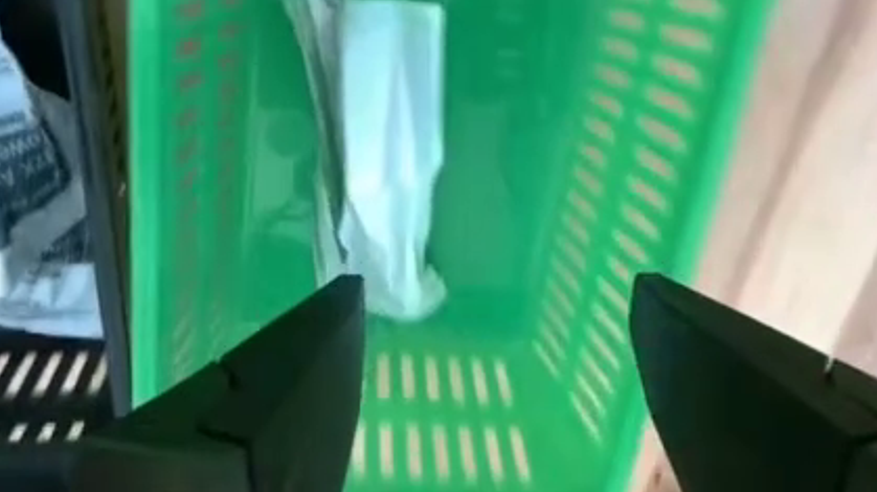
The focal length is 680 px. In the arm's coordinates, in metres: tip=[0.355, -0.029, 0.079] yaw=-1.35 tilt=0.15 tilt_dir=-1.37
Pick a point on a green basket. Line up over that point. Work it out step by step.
Green basket: pixel (677, 109)
Spot straight below the gripper: (429, 153)
Gap right in the picture ~ 0.047 m
Gap up in the picture ~ 0.020 m
Picture right, in the arm's axes = (cos(yaw), sin(yaw)) = (cos(-1.35), sin(-1.35)) = (0.219, -0.976)
Picture up, in the arm's axes = (-sin(yaw), cos(yaw)) = (0.976, 0.219)
Move = gap right * picture right + gap up * picture up = 0.047 * (0.219, -0.976) + 0.020 * (0.976, 0.219) = (0.030, -0.041) m
Goal = tip + move = (0.355, -0.029) + (0.030, -0.041) = (0.385, -0.070) m
Distance to move = sqrt(0.030**2 + (-0.041)**2) = 0.051 m
Lined up before the move (within 0.02 m)? 0.051 >= 0.02, so no
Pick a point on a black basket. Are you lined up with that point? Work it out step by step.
Black basket: pixel (88, 109)
Spot straight below the gripper: (429, 153)
Gap right in the picture ~ -0.067 m
Gap up in the picture ~ 0.027 m
Picture right, in the arm's axes = (cos(yaw), sin(yaw)) = (cos(-1.35), sin(-1.35)) = (0.219, -0.976)
Picture up, in the arm's axes = (-sin(yaw), cos(yaw)) = (0.976, 0.219)
Move = gap right * picture right + gap up * picture up = -0.067 * (0.219, -0.976) + 0.027 * (0.976, 0.219) = (0.012, 0.071) m
Goal = tip + move = (0.355, -0.029) + (0.012, 0.071) = (0.367, 0.042) m
Distance to move = sqrt(0.012**2 + 0.071**2) = 0.072 m
Lined up (within 0.02 m)? 0.072 >= 0.02, so no
